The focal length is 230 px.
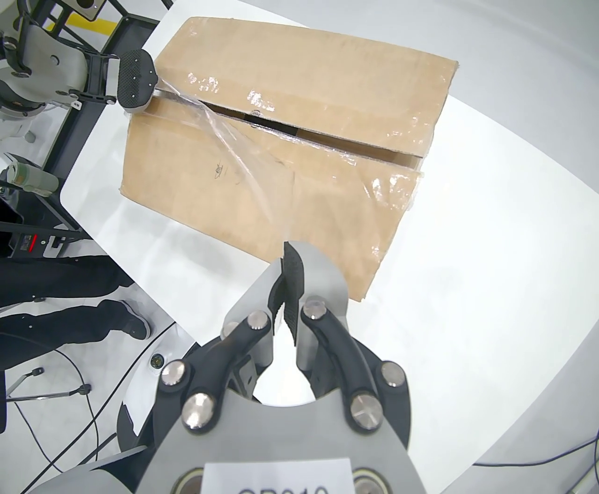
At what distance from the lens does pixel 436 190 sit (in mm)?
344

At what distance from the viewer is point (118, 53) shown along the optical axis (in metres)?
0.740

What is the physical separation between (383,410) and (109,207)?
1.940 feet

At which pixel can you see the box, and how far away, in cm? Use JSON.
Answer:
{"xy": [300, 85], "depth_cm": 21.5}

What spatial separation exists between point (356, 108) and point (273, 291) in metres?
0.184

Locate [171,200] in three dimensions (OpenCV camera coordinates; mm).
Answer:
(-136, -48, 254)

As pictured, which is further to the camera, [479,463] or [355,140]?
[479,463]

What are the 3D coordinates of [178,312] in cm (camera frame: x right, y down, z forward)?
(-21.2, 13.0, 42.3)

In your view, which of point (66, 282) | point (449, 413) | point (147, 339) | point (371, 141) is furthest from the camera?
point (147, 339)

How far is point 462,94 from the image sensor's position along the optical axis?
0.885 metres

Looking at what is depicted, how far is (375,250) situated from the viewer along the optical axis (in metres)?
0.194

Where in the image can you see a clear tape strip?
(236, 161)

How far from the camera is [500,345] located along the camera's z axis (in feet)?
1.026

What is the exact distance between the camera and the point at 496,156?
12.88 inches

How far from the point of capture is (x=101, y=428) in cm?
104.6

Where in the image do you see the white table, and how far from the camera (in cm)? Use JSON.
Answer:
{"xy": [491, 243], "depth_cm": 32.4}

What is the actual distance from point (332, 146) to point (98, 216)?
0.522 meters

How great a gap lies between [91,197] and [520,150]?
81.2cm

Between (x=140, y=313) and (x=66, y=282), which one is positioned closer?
(x=66, y=282)

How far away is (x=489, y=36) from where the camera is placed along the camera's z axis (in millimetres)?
873
